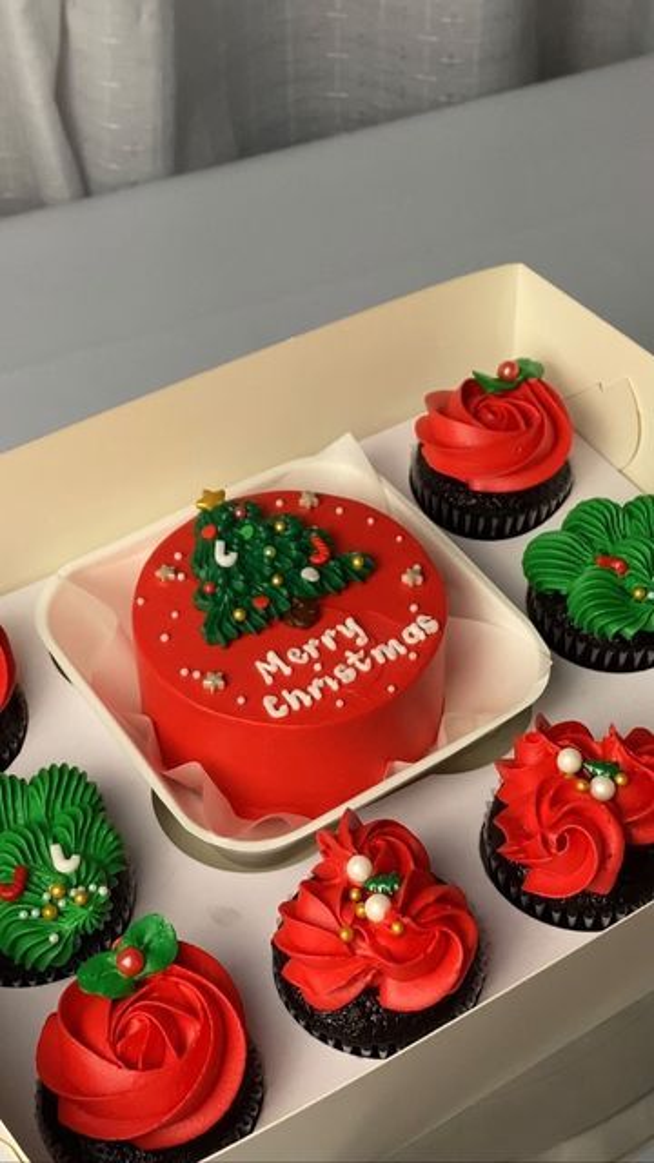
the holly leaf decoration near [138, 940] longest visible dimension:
0.034 meters
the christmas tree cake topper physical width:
0.061 meters
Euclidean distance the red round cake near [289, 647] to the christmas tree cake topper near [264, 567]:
0.032 meters
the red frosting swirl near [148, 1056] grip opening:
0.061 meters
